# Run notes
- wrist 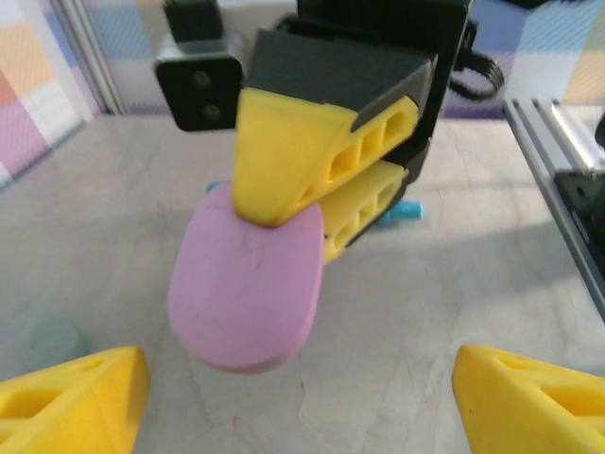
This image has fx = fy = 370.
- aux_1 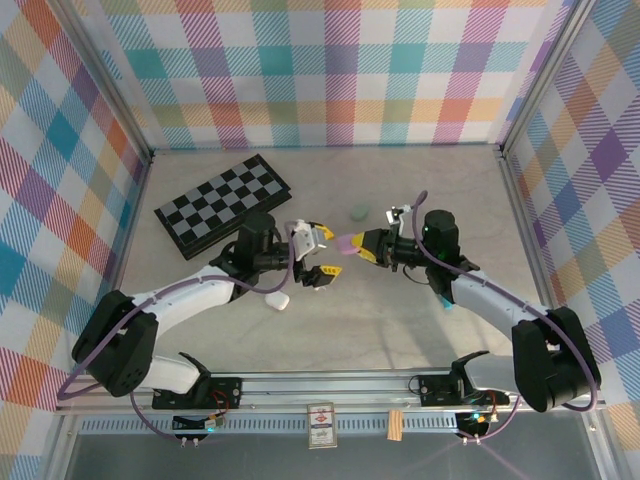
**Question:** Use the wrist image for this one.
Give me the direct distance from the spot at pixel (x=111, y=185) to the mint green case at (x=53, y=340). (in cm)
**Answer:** approx 26.6 cm

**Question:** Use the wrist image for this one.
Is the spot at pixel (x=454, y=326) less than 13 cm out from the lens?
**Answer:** Nope.

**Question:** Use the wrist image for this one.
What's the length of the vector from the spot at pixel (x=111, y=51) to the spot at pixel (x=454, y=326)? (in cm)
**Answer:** ~73.8 cm

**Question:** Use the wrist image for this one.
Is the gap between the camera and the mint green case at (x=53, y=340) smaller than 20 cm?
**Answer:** Nope.

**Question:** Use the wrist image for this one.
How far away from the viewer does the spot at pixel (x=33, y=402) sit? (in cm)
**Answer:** I'd say 6.8 cm.

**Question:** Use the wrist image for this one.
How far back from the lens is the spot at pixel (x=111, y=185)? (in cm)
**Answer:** It's roughly 51.0 cm from the lens.

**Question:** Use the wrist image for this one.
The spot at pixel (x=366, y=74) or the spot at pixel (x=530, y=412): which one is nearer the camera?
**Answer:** It's the spot at pixel (x=530, y=412).

